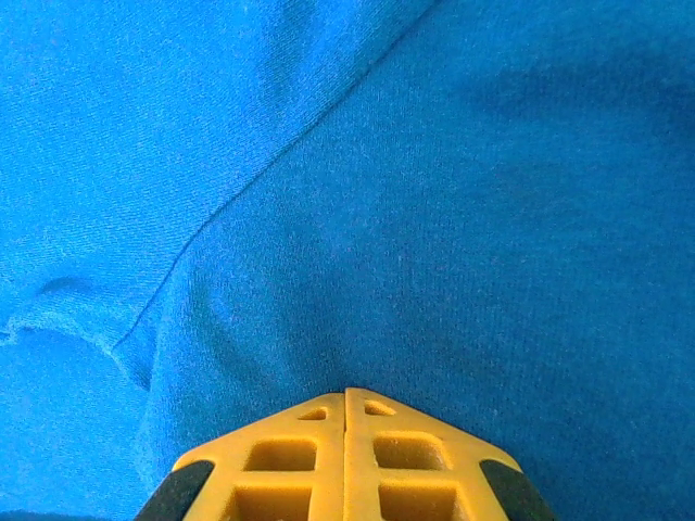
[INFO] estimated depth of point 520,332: 0.08 m
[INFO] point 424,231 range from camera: 0.08 m
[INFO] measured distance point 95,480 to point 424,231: 0.13 m
